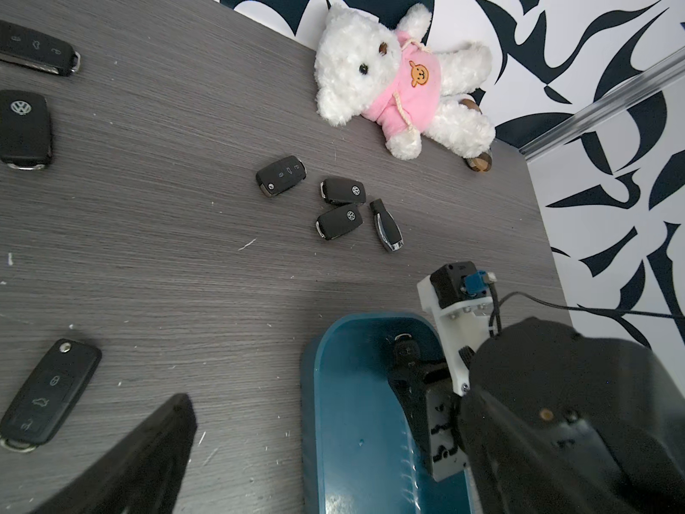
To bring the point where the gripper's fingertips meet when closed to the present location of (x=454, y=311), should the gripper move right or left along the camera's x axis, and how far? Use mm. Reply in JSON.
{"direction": "right", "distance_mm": 94}

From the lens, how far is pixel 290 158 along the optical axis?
36.2 cm

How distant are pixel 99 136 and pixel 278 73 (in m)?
0.25

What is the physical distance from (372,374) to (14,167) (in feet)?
1.28

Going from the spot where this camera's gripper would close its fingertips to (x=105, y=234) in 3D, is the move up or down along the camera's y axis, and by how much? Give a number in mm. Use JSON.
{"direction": "up", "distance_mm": 67}

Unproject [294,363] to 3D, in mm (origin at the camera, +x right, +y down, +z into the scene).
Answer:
(-53, 107, 309)

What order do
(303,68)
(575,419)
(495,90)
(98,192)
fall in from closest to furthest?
(575,419) → (98,192) → (303,68) → (495,90)

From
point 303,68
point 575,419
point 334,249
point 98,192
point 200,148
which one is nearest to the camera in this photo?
point 575,419

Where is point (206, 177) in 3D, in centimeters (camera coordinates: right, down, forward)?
(-15.5, -8.5, 31.3)

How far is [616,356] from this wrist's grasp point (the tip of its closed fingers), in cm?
12.1

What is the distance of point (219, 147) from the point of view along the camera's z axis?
0.33 m

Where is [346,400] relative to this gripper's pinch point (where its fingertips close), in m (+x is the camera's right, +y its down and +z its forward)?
(0.010, 0.100, 0.225)

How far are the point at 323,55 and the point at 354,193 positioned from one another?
186 mm

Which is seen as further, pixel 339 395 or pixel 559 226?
pixel 559 226

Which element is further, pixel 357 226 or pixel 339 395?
pixel 357 226

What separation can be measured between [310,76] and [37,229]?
39.2 centimetres

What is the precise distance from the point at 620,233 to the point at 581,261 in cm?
8.5

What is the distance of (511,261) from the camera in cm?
60.1

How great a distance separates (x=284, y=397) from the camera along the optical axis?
29.4 cm

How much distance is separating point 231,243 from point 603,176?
0.82 metres

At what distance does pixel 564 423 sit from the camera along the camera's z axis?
12.4 cm

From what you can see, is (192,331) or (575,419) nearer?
(575,419)

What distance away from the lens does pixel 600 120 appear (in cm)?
69.7

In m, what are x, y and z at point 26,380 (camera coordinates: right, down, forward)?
(-0.225, 0.082, 0.191)

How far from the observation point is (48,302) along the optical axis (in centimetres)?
21.7

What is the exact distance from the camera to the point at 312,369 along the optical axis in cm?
25.6

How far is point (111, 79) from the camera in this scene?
0.943ft
